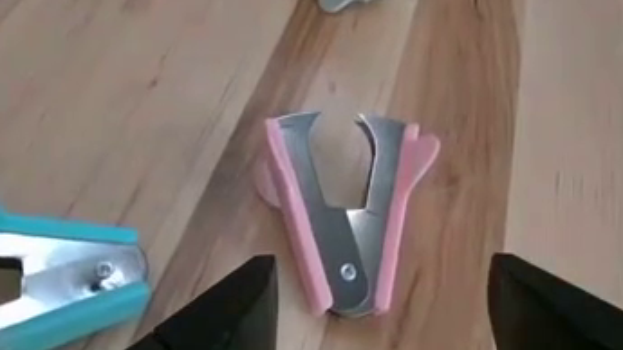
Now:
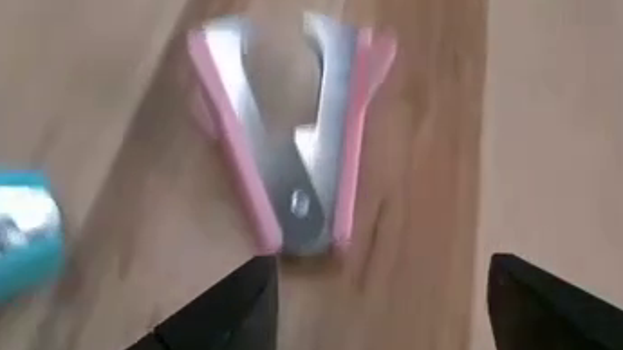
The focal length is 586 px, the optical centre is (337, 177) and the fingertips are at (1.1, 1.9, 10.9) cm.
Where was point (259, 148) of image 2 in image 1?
[316, 221]
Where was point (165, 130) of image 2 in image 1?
[233, 197]
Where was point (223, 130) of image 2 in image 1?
[286, 202]
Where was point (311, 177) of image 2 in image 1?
[359, 251]
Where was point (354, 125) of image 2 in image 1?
[398, 208]
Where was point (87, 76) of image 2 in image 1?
[168, 146]
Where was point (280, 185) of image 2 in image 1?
[332, 256]
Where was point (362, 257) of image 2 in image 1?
[398, 321]
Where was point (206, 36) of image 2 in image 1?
[278, 123]
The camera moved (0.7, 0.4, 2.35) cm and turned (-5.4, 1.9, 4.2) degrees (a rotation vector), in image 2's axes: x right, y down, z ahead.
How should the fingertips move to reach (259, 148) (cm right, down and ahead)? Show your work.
Match in image 1: (316, 221)
Lens distortion: small
With the camera's turn undone = (316, 221) rotated by (5.4, -1.9, -4.2) degrees = (298, 168)
Shift in x = 298 - 259 = 39 px
Pixels from centre = 298 - 337 = -39 px
Depth = (focal length * move right - pixels from centre * move ahead) / shift = (586 * 0.7 - (-39) * 2.35) / 39 = (410.2 - (-91.65)) / 39 = 501.85 / 39 = 12.9 cm
Right of the camera = (x - centre x) * depth / focal length = (259 - 337) * 12.9 / 586 = -1.7 cm
Down from the camera = (y - centre y) * depth / focal length = (148 - 177) * 12.9 / 586 = -0.6 cm
From the fingertips = (right, down, depth) - fingertips = (-1.7, -0.6, 12.9) - (1.1, 1.9, 10.9) = (-2.8, -2.5, 2.0) cm
Between the fingers? no
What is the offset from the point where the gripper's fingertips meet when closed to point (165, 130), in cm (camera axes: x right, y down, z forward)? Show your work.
Match in image 1: (233, 197)
Lens distortion: small
With the camera's turn undone = (233, 197) rotated by (5.4, -1.9, -4.2) degrees = (212, 150)
Shift in x = 212 - 165 = 47 px
Pixels from centre = 212 - 337 = -125 px
Depth = (focal length * move right - pixels from centre * move ahead) / shift = (586 * 0.7 - (-125) * 2.35) / 47 = (410.2 - (-293.75)) / 47 = 703.95 / 47 = 15.0 cm
Right of the camera = (x - centre x) * depth / focal length = (165 - 337) * 15.0 / 586 = -4.4 cm
Down from the camera = (y - centre y) * depth / focal length = (130 - 177) * 15.0 / 586 = -1.2 cm
From the fingertips = (right, down, depth) - fingertips = (-4.4, -1.2, 15.0) - (1.1, 1.9, 10.9) = (-5.5, -3.1, 4.1) cm
Between the fingers? no
